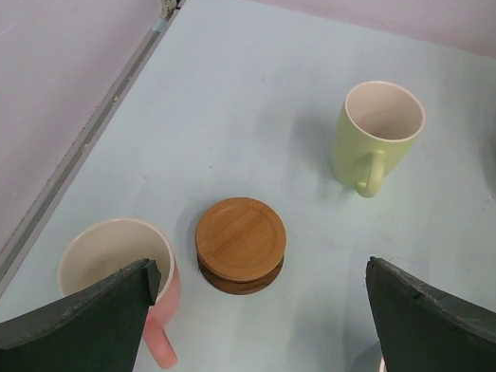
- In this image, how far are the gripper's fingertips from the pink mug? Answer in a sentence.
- The pink mug lies roughly 19.3 centimeters from the fingertips.
